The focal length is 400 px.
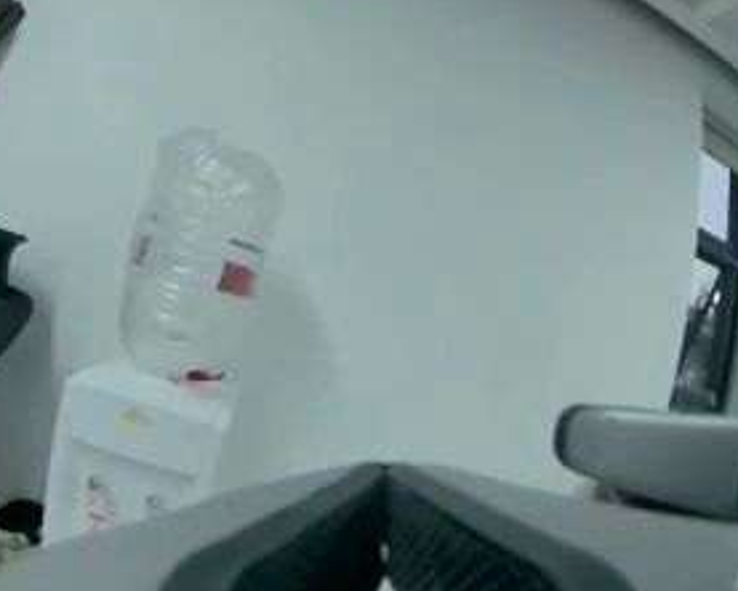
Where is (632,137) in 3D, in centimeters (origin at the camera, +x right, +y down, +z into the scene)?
(107.9, -63.2, 139.4)

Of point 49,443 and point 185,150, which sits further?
point 49,443

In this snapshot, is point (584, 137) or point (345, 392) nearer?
point (345, 392)

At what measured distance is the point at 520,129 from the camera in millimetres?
1276

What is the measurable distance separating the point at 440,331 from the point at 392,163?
1.741ft

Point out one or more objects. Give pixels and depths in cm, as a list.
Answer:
- dispenser (137, 448): 60.1 cm

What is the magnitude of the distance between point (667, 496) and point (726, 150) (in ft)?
8.931

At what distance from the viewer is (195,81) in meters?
1.062

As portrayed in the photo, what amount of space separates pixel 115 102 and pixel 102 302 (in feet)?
1.991

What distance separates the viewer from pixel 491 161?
4.090 feet

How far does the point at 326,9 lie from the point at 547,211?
101.7cm

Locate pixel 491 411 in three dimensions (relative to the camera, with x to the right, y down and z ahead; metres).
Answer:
(0.386, 0.369, 1.224)

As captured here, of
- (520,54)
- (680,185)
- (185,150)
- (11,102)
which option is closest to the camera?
(185,150)

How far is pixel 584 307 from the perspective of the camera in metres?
1.313

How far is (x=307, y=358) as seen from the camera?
1112 mm

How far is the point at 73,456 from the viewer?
0.585 metres

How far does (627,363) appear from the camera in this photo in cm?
135.5

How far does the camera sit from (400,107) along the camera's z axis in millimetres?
1188
